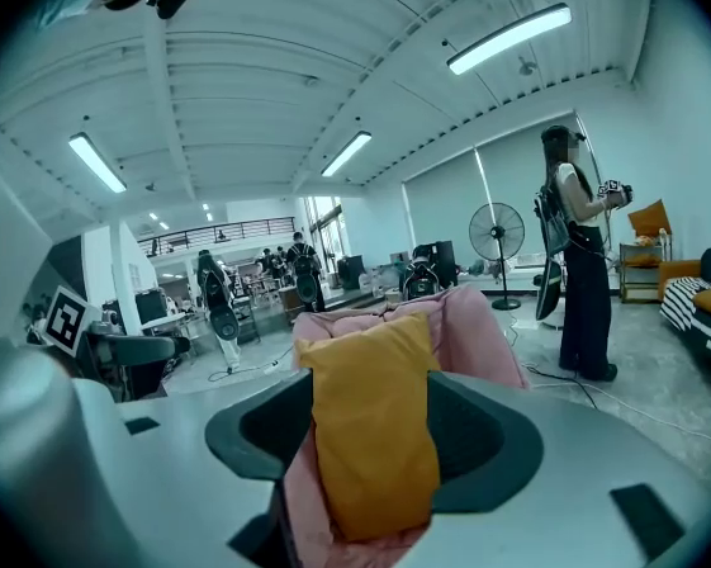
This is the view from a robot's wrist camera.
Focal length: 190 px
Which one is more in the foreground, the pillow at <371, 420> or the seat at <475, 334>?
The pillow.
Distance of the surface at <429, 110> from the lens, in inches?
Roughly 79 inches.
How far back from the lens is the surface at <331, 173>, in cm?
Roughly 291 centimetres.
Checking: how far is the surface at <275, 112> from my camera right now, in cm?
Roughly 167 centimetres.
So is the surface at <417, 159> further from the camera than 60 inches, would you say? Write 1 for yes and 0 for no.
1
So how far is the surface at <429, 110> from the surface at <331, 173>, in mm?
Roughly 1794 millimetres.
